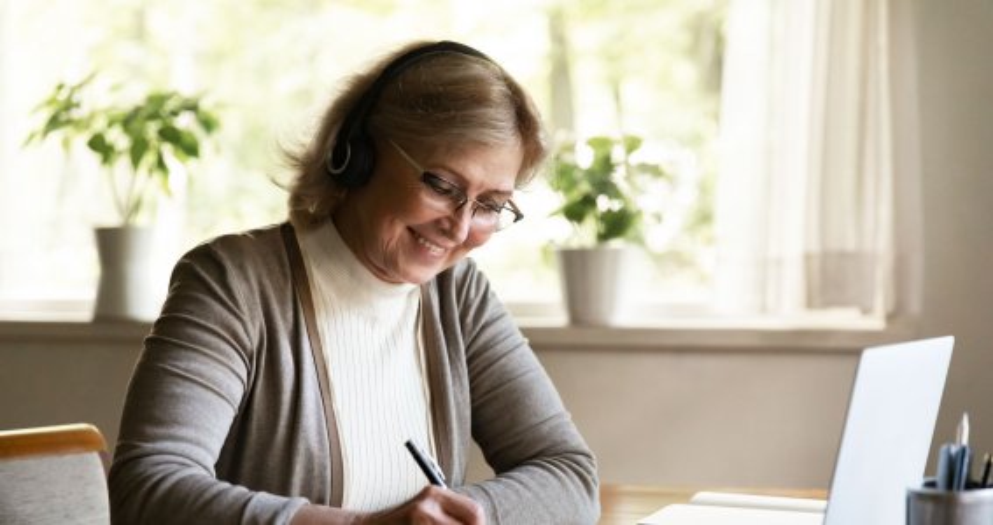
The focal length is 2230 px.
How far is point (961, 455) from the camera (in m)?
2.32
